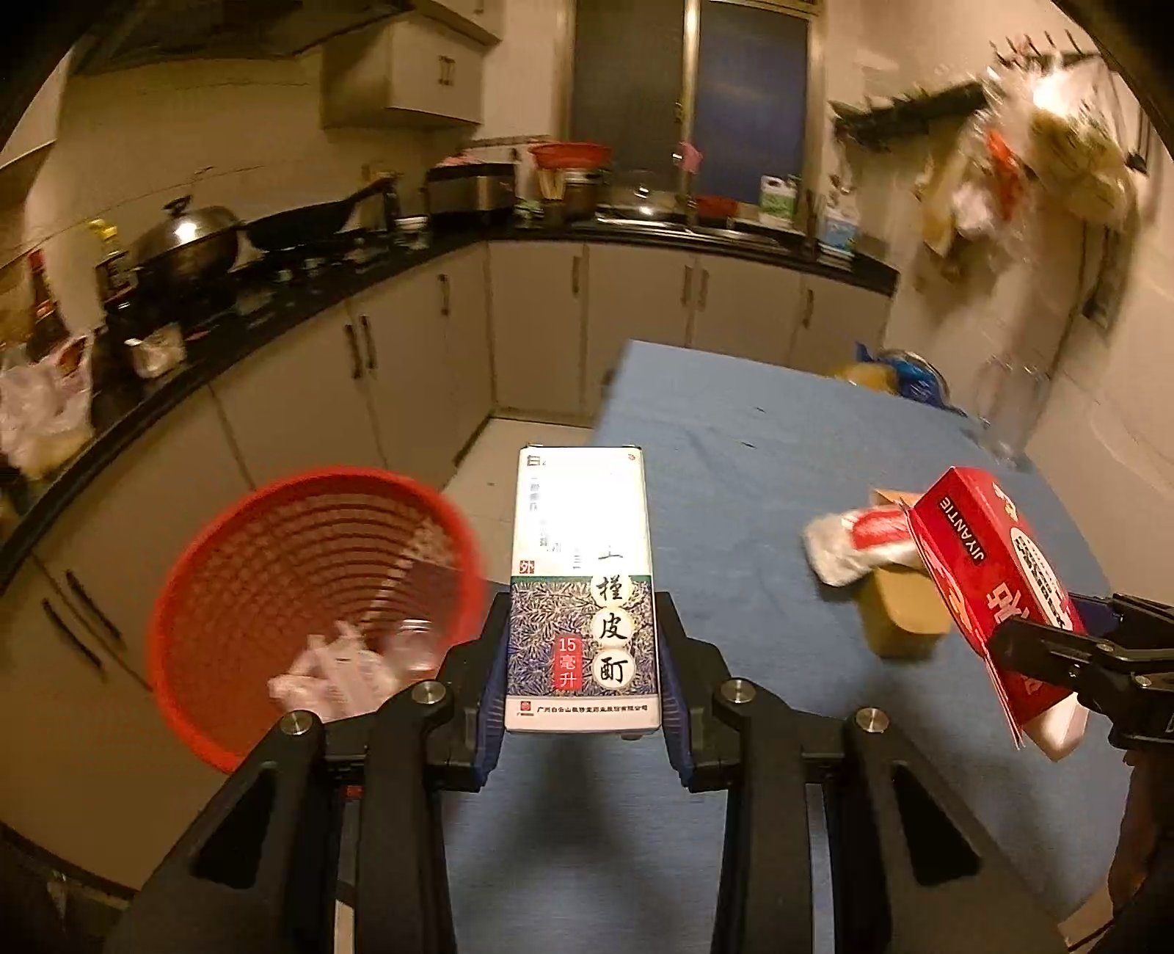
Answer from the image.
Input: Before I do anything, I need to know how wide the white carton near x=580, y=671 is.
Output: 3.3 cm
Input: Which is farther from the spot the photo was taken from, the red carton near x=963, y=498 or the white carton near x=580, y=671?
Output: the red carton
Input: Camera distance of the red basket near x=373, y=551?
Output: 29.9 cm
